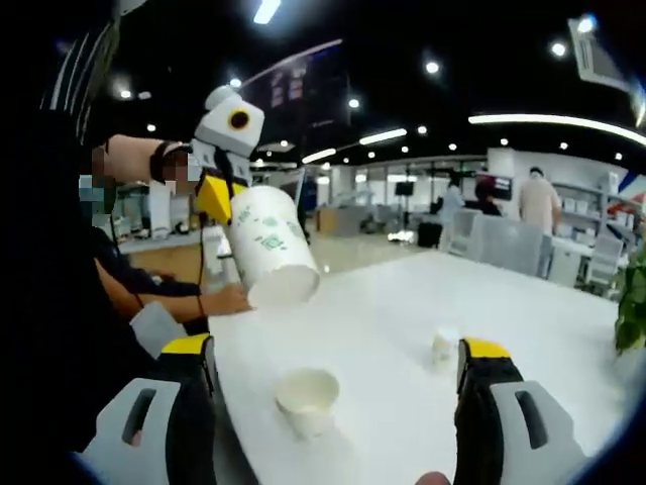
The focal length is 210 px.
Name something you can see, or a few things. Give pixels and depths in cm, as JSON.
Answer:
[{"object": "single paper cup", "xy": [309, 399], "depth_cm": 17.9}, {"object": "smaller white cup", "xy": [444, 344], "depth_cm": 29.6}, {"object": "white table", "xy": [384, 303], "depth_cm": 60.2}]

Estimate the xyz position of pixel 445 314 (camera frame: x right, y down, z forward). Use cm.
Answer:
(30.8, 18.8, 51.3)

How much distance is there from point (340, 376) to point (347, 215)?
515.7 cm

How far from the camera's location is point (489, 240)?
3.067 feet

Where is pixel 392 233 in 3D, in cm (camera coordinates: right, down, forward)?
(147.3, -31.1, 527.4)

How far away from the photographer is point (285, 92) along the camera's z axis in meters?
0.611

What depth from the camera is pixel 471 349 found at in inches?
3.31

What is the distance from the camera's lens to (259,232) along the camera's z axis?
136 millimetres

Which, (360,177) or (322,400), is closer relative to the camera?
(322,400)

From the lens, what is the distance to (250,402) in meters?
0.252

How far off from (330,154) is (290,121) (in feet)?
17.937

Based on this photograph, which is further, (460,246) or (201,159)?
(460,246)

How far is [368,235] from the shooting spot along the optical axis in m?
5.698

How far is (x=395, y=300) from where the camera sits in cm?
61.7

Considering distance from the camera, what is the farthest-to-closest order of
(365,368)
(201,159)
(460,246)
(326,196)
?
(326,196) > (460,246) > (365,368) > (201,159)

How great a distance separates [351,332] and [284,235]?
0.392 m

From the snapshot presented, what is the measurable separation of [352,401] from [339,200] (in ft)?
18.461

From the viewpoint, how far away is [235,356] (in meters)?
0.360
